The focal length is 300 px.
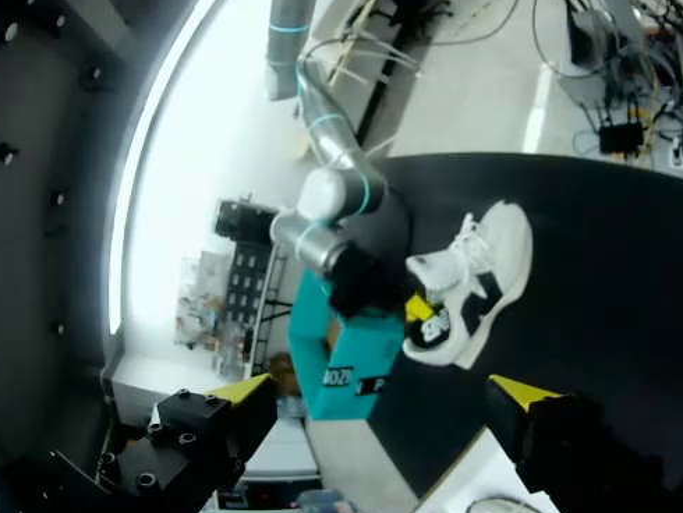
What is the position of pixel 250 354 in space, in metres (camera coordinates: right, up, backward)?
(-1.110, -1.141, -3.249)

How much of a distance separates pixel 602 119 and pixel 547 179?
85.2cm

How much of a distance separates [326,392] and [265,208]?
244.8cm

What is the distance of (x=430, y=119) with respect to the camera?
2208 mm

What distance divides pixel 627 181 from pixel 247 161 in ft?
10.40

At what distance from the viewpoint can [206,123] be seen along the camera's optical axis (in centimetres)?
269.6

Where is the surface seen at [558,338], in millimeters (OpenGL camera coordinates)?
(289, -109, -307)

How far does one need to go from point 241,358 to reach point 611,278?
142.46 inches

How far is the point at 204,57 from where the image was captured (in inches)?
96.48

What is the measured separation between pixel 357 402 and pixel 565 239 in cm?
57.6

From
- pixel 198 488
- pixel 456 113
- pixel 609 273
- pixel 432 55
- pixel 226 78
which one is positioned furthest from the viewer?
pixel 226 78

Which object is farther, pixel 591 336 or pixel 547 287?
pixel 547 287

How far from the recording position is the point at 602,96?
2.097ft

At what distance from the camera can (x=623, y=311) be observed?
8.87 inches

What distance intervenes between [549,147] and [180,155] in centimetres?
323.7

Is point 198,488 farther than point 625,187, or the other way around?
point 625,187

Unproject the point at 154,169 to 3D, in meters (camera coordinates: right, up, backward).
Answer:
(-2.082, 0.957, -2.656)

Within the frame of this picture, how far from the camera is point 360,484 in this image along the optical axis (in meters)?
1.88

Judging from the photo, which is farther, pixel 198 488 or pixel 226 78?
pixel 226 78

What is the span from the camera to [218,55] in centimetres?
249.1

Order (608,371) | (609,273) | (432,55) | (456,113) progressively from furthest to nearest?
(432,55)
(456,113)
(609,273)
(608,371)

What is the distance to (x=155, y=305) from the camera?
3.06 m

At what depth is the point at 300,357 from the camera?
88.2 centimetres
